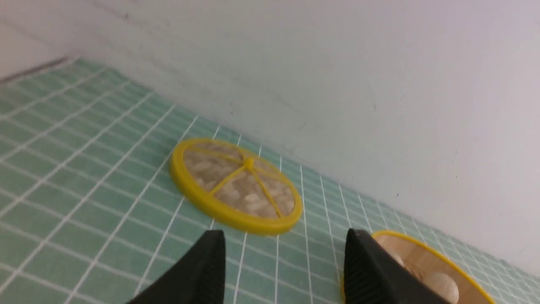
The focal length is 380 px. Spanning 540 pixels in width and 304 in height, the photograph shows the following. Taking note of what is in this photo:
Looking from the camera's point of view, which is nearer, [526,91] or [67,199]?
[67,199]

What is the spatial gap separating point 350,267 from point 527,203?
0.988 meters

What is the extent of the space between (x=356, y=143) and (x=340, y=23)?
0.842ft

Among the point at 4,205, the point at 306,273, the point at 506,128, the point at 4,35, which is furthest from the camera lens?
the point at 506,128

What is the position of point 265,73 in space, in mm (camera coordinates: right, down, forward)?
(-16, -170, 781)

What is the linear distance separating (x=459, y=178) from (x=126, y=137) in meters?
0.718

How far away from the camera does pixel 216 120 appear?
0.826 metres

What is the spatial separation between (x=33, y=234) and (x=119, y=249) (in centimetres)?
8.2

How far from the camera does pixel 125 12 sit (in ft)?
2.407

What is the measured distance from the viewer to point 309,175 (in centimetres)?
84.0

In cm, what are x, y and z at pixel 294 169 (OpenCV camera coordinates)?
(4.6, 2.8, 82.6)

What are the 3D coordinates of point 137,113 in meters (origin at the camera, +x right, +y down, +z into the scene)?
(-0.251, -0.080, 0.709)

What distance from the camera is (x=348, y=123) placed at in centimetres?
82.3

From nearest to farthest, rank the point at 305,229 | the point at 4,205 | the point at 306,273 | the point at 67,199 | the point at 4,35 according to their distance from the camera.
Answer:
the point at 4,205
the point at 67,199
the point at 306,273
the point at 305,229
the point at 4,35

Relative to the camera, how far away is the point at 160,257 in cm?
42.7

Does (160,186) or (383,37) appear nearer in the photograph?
(160,186)

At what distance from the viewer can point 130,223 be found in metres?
0.451

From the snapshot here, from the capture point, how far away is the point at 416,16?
0.726 metres

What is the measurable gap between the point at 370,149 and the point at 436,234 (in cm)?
26.5

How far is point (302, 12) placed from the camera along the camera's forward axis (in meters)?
0.726

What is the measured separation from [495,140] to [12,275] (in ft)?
2.890

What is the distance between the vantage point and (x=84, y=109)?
2.061ft

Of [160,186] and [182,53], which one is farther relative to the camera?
[182,53]
